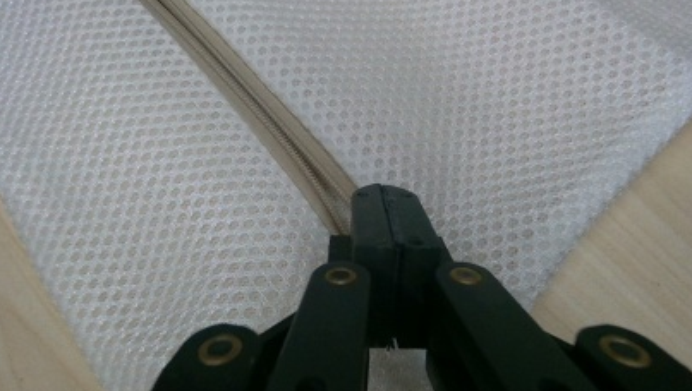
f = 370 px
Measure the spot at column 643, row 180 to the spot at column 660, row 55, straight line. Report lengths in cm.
Estimated: 4.3 centimetres.

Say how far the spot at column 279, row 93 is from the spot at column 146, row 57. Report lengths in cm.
Estimated: 5.1 centimetres.

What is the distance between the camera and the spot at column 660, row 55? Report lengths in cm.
About 11.9 centimetres from the camera.

